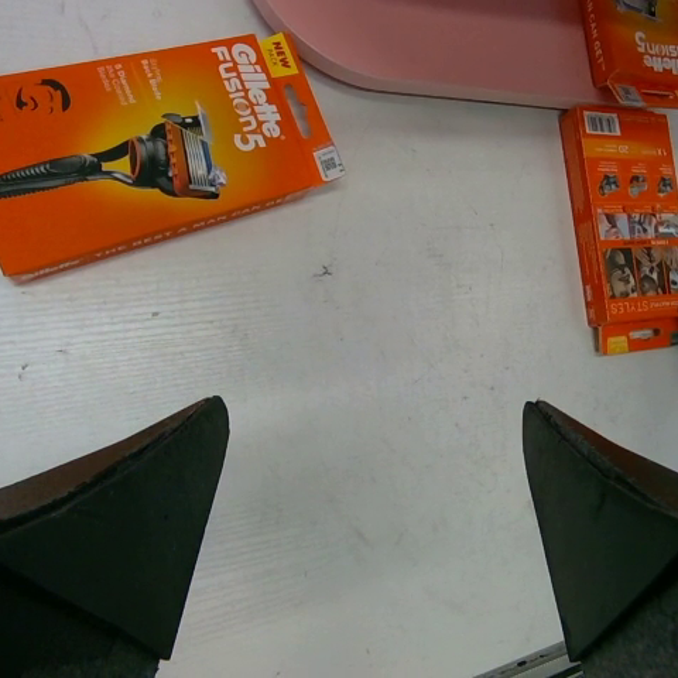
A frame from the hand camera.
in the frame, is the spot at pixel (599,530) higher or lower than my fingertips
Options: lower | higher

lower

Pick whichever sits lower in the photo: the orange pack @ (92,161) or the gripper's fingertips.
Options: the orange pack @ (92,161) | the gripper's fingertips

the gripper's fingertips

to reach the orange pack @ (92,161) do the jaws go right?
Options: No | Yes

No

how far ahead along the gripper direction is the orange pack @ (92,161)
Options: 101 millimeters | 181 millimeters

181 millimeters

